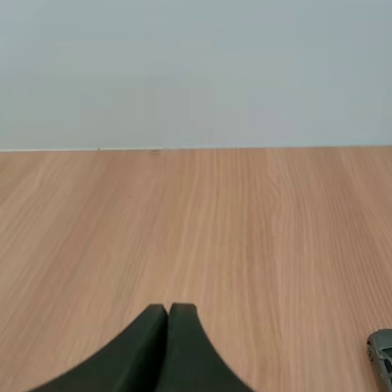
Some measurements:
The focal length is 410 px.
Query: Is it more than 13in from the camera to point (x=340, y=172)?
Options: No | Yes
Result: Yes
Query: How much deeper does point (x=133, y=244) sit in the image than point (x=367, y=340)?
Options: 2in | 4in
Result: 4in
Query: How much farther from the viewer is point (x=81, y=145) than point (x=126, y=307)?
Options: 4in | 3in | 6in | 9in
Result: 9in
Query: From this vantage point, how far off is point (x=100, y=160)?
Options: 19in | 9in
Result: 19in
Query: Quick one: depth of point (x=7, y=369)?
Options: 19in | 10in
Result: 10in
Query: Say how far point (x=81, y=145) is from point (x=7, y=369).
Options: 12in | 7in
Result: 12in
